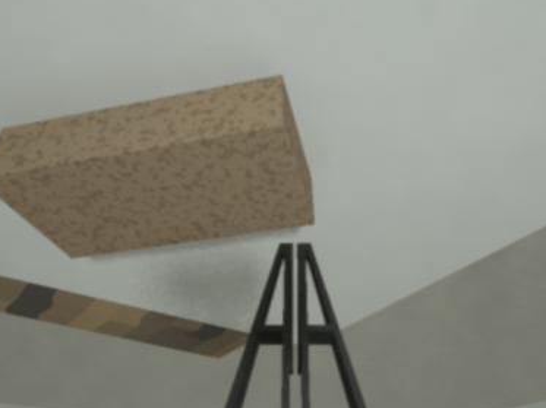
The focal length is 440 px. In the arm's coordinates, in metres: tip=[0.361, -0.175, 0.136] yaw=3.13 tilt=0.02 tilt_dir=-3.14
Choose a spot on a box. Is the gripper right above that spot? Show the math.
Box: pixel (157, 170)
Spot straight below the gripper: (289, 56)
Gap right in the picture ≈ -0.063 m
Gap up in the picture ≈ -0.037 m
Picture right, in the arm's axes = (cos(yaw), sin(yaw)) = (cos(3.13), sin(3.13)) = (-1.000, 0.012)
Picture up, in the arm's axes = (-sin(yaw), cos(yaw)) = (-0.012, -1.000)
Move = gap right × picture right + gap up × picture up = -0.063 × (-1.000, 0.012) + (-0.037) × (-0.012, -1.000) = (0.063, 0.036) m
Goal = tip + move = (0.361, -0.175) + (0.063, 0.036) = (0.424, -0.139) m
Length of the move = √(0.063² + 0.036²) = 0.073 m
Lined up (within 0.02 m)? 0.073 ≥ 0.02, so no
